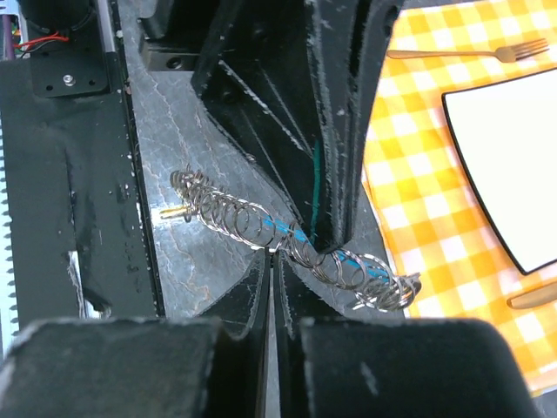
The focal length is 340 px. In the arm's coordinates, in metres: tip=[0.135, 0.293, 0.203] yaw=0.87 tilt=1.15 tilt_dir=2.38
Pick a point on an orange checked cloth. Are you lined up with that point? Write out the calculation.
Orange checked cloth: pixel (438, 232)
Going straight down, the gripper lands at: (247, 284)
Error right in the image ≈ 0.202 m
Error up in the image ≈ 0.054 m
Image right, in the arm's axes = (cos(yaw), sin(yaw)) = (cos(0.87), sin(0.87)) = (0.645, 0.764)
Image up, in the arm's axes = (-sin(yaw), cos(yaw)) = (-0.764, 0.645)
Move = error right * image right + error up * image up = 0.202 * (0.645, 0.764) + 0.054 * (-0.764, 0.645) = (0.089, 0.189) m
Target = tip + move = (0.135, 0.293) + (0.089, 0.189) = (0.224, 0.482) m
Length of the move = sqrt(0.089^2 + 0.189^2) = 0.209 m
Lined up (within 0.02 m)? 0.209 >= 0.02, so no
